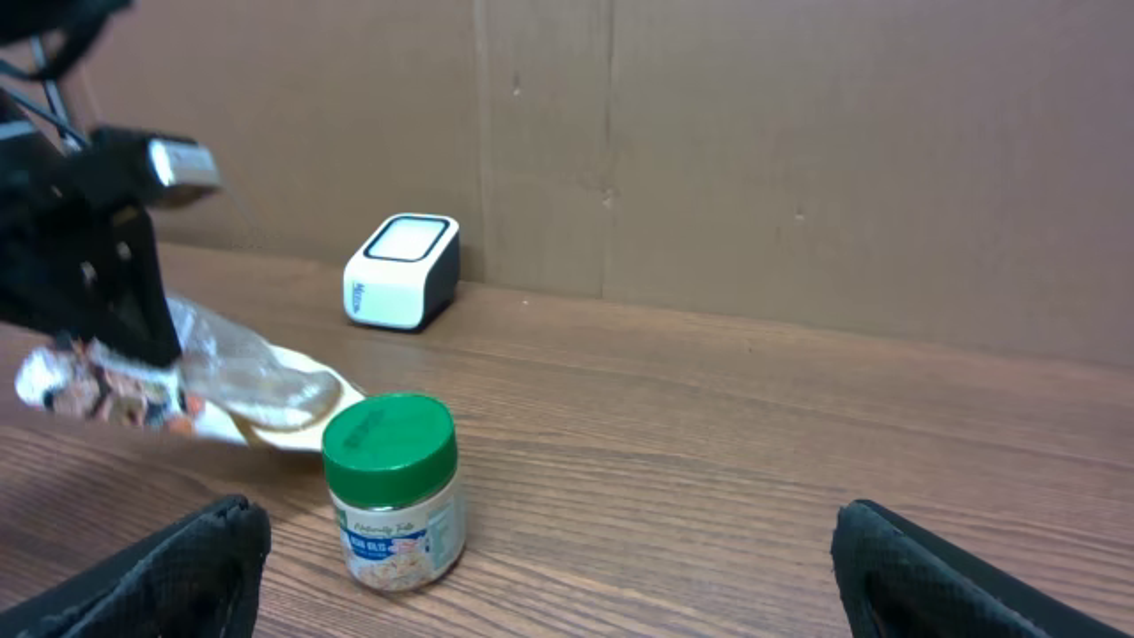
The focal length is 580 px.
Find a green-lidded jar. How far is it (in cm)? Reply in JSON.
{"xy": [392, 466], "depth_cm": 26.7}
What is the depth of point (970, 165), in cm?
49.6
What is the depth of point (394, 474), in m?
0.27
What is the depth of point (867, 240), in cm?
54.7
